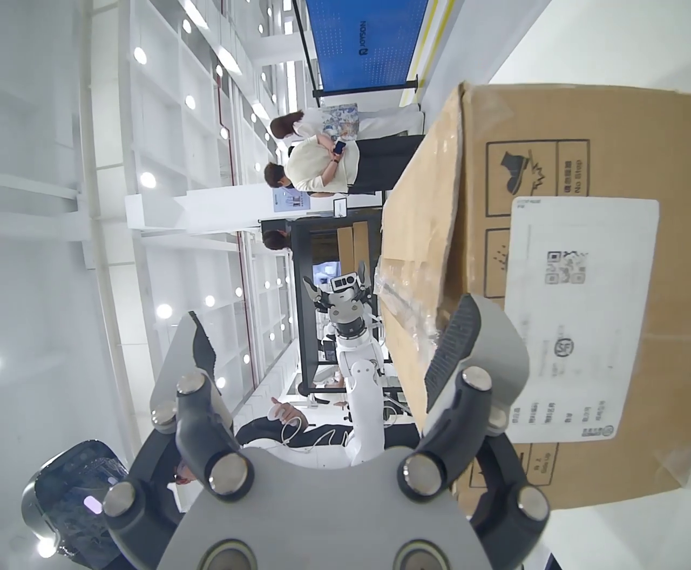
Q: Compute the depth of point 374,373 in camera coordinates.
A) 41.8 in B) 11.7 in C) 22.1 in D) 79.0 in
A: C
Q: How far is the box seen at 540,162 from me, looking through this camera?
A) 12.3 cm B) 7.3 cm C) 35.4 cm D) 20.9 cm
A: A
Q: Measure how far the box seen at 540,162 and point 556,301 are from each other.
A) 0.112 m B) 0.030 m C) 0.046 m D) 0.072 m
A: D
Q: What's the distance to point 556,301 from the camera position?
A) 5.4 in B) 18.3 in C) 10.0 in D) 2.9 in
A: A
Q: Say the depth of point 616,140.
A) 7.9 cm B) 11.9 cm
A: B
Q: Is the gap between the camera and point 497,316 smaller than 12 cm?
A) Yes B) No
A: A
